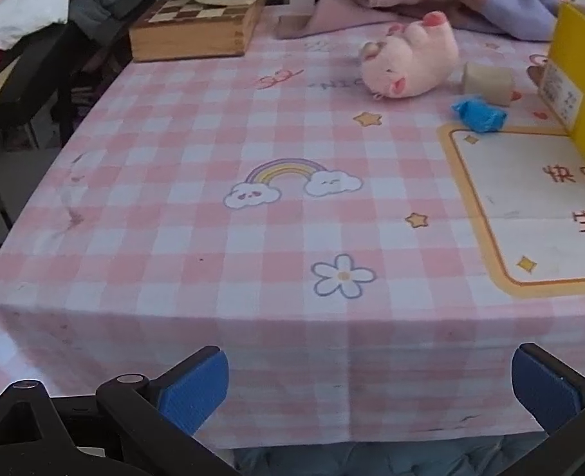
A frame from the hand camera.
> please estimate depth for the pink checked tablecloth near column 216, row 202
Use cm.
approximately 36cm
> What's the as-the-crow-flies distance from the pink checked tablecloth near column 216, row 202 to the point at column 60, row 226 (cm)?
approximately 13cm
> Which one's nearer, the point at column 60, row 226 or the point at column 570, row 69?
the point at column 60, row 226
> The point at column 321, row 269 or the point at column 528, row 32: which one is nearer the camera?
the point at column 321, row 269
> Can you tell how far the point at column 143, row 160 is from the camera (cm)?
approximately 41cm
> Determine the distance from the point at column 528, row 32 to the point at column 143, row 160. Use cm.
approximately 56cm
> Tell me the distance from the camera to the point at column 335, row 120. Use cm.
approximately 44cm
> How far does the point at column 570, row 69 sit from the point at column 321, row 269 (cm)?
approximately 34cm
